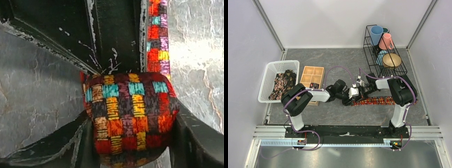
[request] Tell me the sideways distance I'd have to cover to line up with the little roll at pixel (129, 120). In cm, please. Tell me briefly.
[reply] Around 0.2 centimetres to the left.
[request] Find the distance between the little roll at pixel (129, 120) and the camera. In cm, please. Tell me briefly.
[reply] About 11.2 centimetres.
